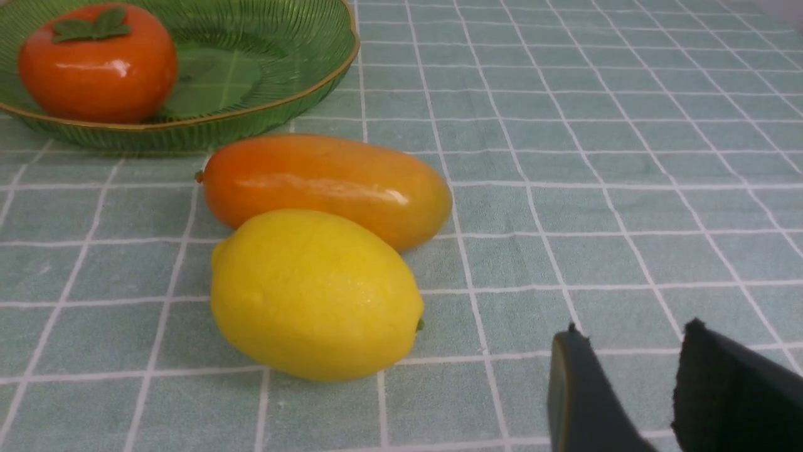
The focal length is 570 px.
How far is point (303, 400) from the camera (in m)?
0.234
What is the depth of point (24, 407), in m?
0.225
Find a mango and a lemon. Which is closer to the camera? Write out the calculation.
Mango: pixel (327, 189), depth ≈ 25.2 cm
Lemon: pixel (313, 294), depth ≈ 20.2 cm
Compare the depths: 20.2 < 25.2
Closer: lemon
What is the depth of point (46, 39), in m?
0.317
